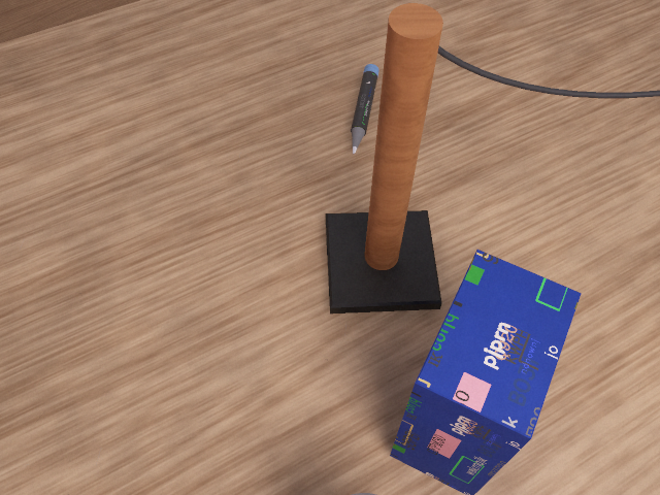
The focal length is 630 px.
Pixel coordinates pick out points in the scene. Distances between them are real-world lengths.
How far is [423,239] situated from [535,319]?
0.680 feet

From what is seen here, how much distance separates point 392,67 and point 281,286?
0.25 meters

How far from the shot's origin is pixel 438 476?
1.492 feet

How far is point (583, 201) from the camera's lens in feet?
1.96

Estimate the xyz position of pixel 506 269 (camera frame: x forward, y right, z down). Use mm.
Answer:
(376, 106, 13)

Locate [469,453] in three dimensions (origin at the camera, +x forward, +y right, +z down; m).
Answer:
(0.384, 0.085, 0.126)

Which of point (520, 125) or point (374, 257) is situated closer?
point (374, 257)

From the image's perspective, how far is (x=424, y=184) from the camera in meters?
0.61

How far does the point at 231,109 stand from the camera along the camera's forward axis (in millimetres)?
657

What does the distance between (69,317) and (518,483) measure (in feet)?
1.25

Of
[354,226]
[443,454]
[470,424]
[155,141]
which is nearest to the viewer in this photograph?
[470,424]

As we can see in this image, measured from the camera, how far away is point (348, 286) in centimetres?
53.2

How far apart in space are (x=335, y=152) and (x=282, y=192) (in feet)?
0.23

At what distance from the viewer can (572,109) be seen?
0.66 metres

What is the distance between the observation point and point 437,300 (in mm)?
525

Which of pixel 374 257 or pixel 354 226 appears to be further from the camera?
pixel 354 226

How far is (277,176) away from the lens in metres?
0.61

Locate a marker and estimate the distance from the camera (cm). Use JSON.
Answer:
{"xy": [364, 104], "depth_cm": 64.1}

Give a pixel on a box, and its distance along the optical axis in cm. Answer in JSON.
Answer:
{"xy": [485, 374], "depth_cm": 34.1}
